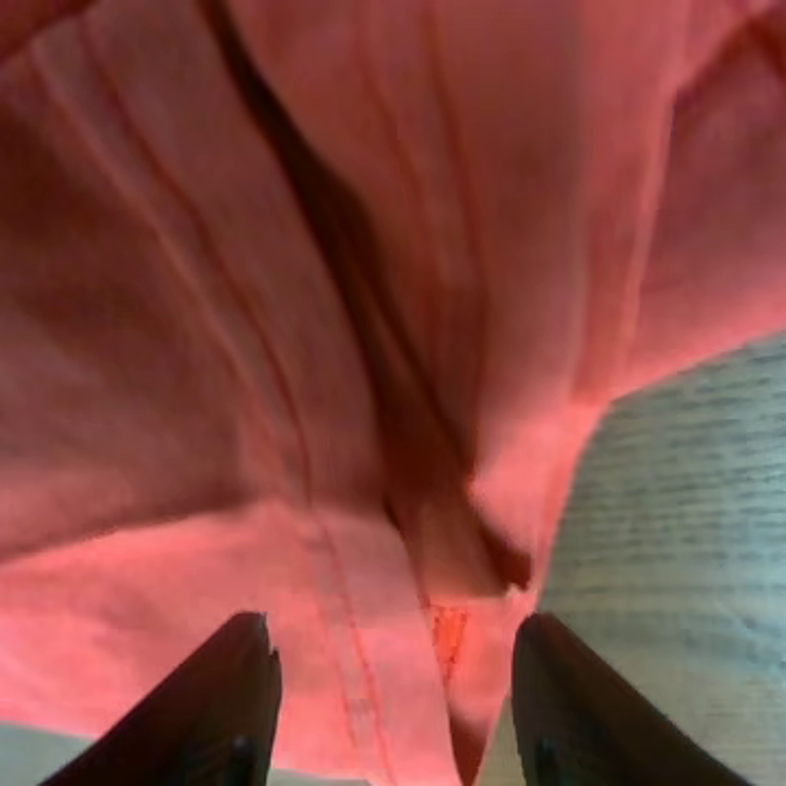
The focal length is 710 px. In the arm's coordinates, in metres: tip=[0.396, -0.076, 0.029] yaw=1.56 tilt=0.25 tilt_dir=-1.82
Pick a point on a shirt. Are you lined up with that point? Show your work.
Shirt: pixel (352, 415)
Spot straight below the gripper: (436, 525)
Error right in the picture ≈ -0.014 m
Error up in the picture ≈ 0.020 m
Picture right, in the arm's axes = (cos(yaw), sin(yaw)) = (cos(1.56), sin(1.56)) = (0.011, 1.000)
Picture up, in the arm's axes = (-sin(yaw), cos(yaw)) = (-1.000, 0.011)
Move = error right × picture right + error up × picture up = -0.014 × (0.011, 1.000) + 0.020 × (-1.000, 0.011) = (-0.020, -0.014) m
New position = tip + move = (0.396, -0.076) + (-0.020, -0.014) = (0.376, -0.090) m
Length of the move = √((-0.020)² + (-0.014)²) = 0.024 m
Lined up (within 0.02 m)? 0.024 ≥ 0.02, so no
